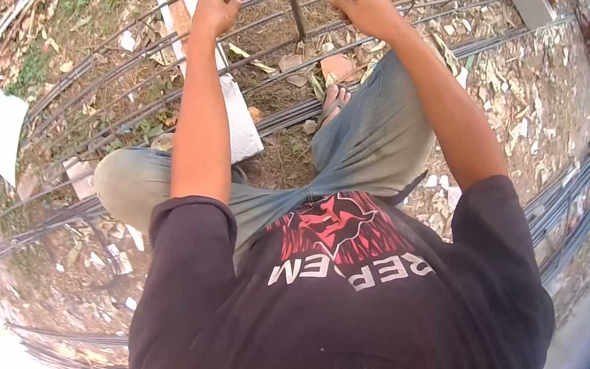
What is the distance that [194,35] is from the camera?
1.066ft

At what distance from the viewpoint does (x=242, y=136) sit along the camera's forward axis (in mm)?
547

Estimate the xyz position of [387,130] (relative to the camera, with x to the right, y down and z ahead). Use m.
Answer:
(0.152, -0.083, 0.394)

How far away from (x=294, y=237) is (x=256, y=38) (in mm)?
634

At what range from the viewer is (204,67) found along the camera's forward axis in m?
0.33

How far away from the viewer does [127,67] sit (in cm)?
43.0

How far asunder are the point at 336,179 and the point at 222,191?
20.6cm

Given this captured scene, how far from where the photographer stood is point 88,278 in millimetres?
803

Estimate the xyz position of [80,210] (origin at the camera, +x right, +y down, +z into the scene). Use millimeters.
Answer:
(-822, 128, 743)

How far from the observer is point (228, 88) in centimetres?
53.0

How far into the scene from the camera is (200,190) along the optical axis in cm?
32.2

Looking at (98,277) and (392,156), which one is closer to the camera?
(392,156)

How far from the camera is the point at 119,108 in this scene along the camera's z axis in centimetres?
68.1

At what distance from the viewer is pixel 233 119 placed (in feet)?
1.75

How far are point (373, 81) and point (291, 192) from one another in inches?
9.88

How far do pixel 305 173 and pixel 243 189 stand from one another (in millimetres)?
348

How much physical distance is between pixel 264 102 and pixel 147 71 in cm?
40.7

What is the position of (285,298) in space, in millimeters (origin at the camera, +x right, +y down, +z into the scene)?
(-6, 102, 215)

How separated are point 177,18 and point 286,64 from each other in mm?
365
